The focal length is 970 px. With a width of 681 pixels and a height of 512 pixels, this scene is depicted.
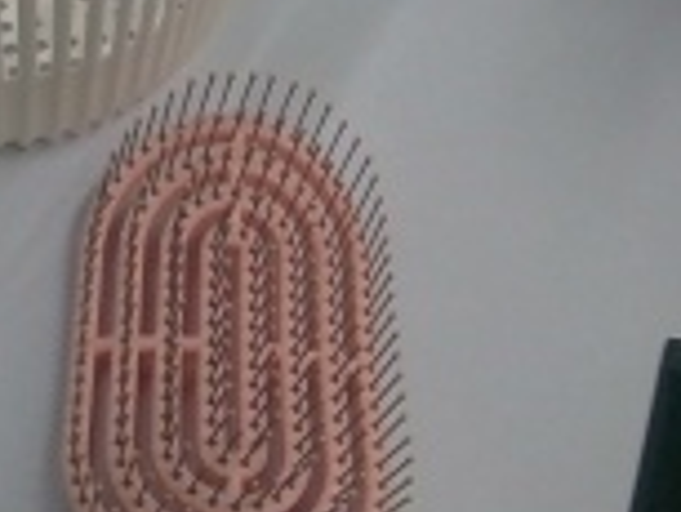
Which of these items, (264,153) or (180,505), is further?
(264,153)

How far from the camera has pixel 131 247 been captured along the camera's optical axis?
227mm

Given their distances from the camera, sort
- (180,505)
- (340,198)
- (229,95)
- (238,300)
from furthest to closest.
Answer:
(229,95) > (340,198) > (238,300) > (180,505)

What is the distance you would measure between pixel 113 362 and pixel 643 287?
144 millimetres

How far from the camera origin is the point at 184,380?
21.5 cm

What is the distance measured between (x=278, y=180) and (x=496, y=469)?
0.086m

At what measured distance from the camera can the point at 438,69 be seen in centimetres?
30.2

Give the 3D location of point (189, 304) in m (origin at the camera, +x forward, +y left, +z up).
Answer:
(0.224, 0.035, -0.011)

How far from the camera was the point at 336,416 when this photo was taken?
0.220 metres

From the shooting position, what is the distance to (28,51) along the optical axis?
0.212 m

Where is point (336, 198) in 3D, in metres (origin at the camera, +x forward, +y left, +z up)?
(0.249, 0.002, 0.014)

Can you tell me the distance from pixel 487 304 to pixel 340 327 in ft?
0.143

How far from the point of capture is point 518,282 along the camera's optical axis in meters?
0.268

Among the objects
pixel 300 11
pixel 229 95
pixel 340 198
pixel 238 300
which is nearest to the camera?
pixel 238 300

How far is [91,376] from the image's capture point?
21.0 cm

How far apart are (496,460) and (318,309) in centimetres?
5.5

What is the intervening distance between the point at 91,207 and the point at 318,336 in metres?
0.068

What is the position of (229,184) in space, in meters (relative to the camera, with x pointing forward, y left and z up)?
(0.240, 0.028, 0.017)

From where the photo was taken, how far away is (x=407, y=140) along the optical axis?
28.4 centimetres

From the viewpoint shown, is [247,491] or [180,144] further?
[180,144]

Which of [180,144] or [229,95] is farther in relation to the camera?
[229,95]

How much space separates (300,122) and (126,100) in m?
0.051

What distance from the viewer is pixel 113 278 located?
0.225 metres
